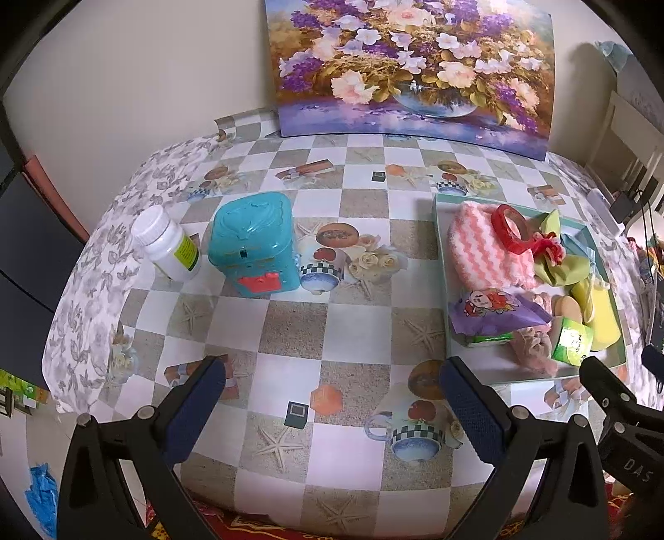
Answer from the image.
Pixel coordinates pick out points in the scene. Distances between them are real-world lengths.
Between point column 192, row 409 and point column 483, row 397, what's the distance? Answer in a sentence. A string stretched from point column 192, row 409 to point column 483, row 397 would measure 10.4 centimetres.
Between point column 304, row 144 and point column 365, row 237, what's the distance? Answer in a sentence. A string stretched from point column 304, row 144 to point column 365, row 237 would measure 26.8 centimetres.
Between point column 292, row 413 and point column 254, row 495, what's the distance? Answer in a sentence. A string stretched from point column 292, row 413 to point column 254, row 495 would measure 10.0 centimetres.
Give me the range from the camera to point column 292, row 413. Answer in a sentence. The range from the camera to point column 292, row 413 is 21.9 centimetres.
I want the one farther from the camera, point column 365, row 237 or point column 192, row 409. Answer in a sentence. Comparing point column 192, row 409 and point column 365, row 237, the more distant object is point column 365, row 237.
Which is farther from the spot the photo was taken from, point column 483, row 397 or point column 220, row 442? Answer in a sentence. From the camera's viewpoint, the farther of point column 483, row 397 and point column 220, row 442 is point column 220, row 442.
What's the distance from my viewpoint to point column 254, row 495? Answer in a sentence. Relative to the camera, point column 254, row 495 sits at a depth of 17.6 centimetres.
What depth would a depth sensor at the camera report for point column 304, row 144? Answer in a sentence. The camera is separated from point column 304, row 144 by 44.1 centimetres.
